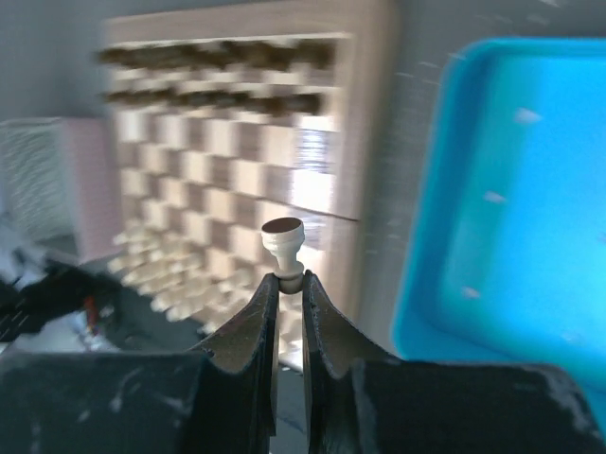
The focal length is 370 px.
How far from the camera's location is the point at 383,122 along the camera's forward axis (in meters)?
0.259

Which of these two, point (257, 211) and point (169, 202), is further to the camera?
point (169, 202)

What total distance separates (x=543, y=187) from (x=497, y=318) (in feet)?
0.295

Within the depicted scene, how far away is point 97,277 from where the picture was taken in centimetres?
53.0

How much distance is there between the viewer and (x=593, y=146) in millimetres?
199

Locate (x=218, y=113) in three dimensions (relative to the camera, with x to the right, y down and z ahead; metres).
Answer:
(-0.070, -0.096, 0.305)

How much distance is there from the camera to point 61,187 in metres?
0.536

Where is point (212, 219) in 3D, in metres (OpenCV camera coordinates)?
(-0.082, -0.009, 0.338)

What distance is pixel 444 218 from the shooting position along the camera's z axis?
0.820ft

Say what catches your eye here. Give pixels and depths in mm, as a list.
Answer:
- board (218, 161): 318 mm

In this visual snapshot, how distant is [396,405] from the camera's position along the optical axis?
0.032m

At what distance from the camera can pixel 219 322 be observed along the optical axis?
0.369 m

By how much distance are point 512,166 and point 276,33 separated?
0.181 metres

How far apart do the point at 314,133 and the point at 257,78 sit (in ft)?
0.214

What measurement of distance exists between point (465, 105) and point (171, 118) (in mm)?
247

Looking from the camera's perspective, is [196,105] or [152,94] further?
[152,94]

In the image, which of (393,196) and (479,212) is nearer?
(479,212)

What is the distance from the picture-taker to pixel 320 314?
0.327 ft
